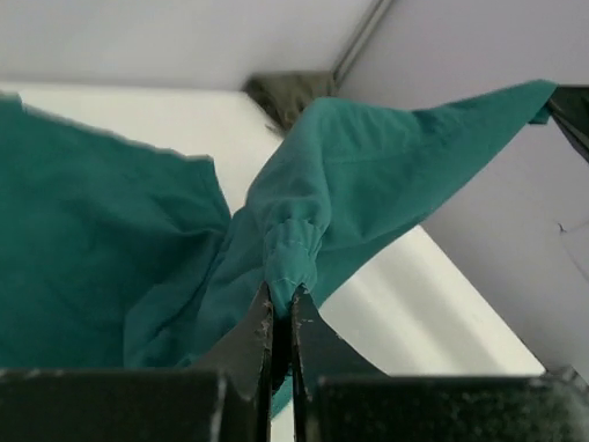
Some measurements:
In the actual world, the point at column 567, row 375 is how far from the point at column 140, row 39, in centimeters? 88.7 cm.
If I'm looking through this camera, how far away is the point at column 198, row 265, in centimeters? 46.5 cm.
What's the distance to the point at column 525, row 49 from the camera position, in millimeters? 760 mm.
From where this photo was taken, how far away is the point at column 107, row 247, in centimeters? 44.8 cm.
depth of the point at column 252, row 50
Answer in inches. 32.0 in.
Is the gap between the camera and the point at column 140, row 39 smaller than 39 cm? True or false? False.
